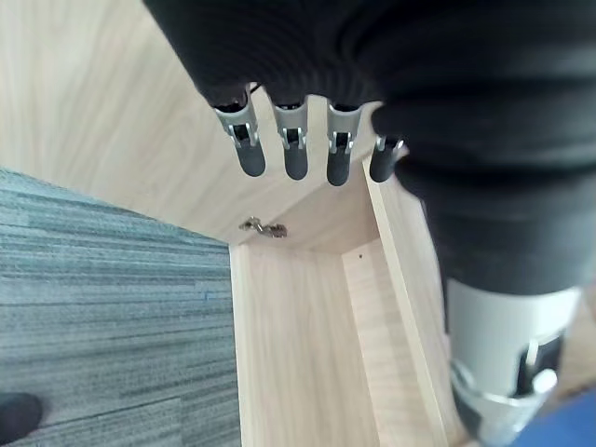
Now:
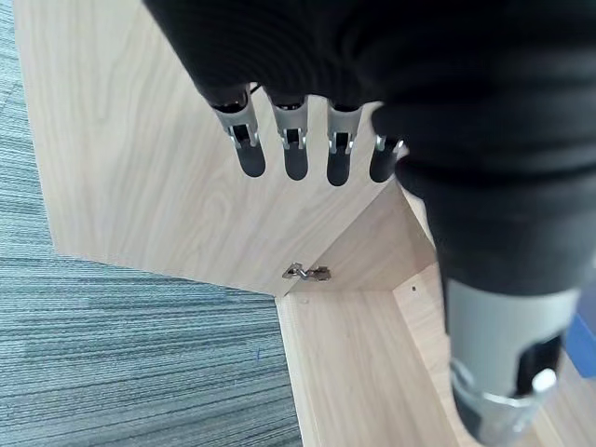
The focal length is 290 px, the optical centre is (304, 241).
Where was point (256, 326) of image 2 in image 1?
[207, 269]
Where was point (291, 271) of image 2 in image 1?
[248, 224]
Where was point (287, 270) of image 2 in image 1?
[244, 222]
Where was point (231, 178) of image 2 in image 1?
[196, 123]
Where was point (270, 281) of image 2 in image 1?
[226, 230]
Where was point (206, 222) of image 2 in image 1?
[165, 160]
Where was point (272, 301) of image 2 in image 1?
[226, 247]
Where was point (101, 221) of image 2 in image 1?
[46, 138]
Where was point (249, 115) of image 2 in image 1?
on the gripper
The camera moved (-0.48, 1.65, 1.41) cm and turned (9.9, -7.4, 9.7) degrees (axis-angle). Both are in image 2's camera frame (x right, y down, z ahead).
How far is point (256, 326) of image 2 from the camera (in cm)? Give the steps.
Match in image 1: (207, 269)
Lens distortion: small
With the camera's turn undone = (207, 269) rotated by (-9.9, 7.4, -9.7) degrees = (255, 332)
Disparity in y = 332 - 326 = 6 px, too small to triangulate
Estimated depth: about 55.5 cm
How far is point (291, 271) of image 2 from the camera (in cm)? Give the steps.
Match in image 1: (248, 224)
Lens distortion: small
With the camera's turn undone = (248, 224) rotated by (-9.9, 7.4, -9.7) degrees = (288, 280)
Disparity in y = 280 - 271 = 9 px, too small to triangulate
Estimated depth: about 49.7 cm
